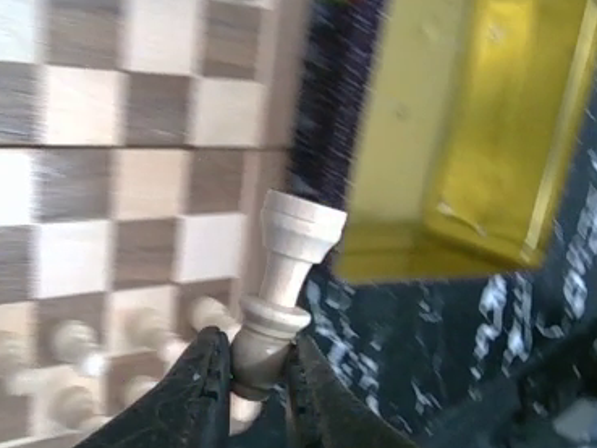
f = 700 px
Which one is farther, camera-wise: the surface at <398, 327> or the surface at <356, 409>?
surface at <398, 327>
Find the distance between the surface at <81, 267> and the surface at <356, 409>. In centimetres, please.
19.5
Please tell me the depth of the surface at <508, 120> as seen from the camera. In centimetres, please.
43.3
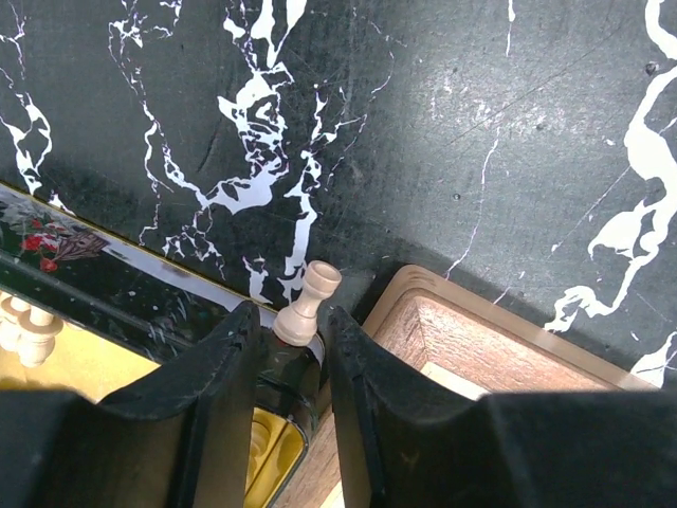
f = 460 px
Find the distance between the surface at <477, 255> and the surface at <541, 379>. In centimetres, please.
4.8
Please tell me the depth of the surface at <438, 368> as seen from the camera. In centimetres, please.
16.5
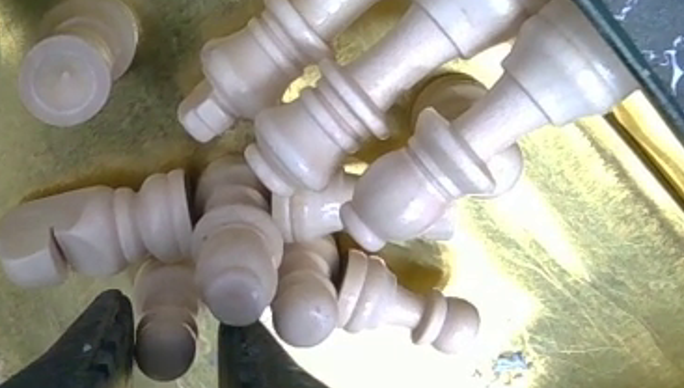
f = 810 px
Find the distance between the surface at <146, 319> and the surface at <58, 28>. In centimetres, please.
5.2
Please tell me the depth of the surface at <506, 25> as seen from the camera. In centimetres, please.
11.6
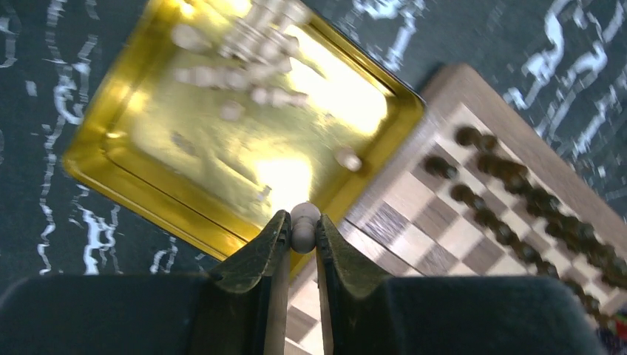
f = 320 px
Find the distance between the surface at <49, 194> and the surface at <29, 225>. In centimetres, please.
3.4
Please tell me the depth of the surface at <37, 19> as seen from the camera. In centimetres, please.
21.2
